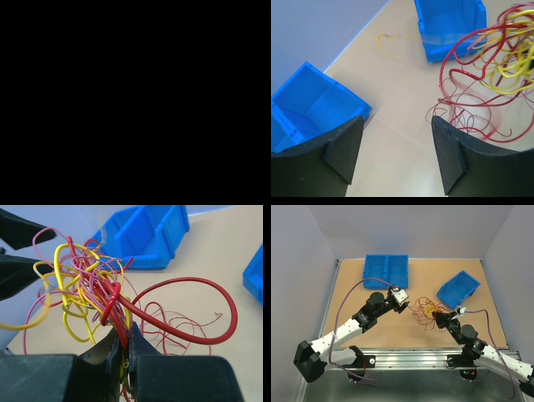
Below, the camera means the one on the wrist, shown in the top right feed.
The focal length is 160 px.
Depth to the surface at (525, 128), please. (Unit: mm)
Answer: About 322 mm.
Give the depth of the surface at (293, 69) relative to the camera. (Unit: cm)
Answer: About 52.6 cm.
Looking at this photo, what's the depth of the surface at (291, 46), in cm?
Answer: About 49.6 cm.
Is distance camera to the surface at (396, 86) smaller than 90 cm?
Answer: Yes.
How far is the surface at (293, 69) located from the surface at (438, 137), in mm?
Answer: About 579 mm.
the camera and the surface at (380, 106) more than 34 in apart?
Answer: No.
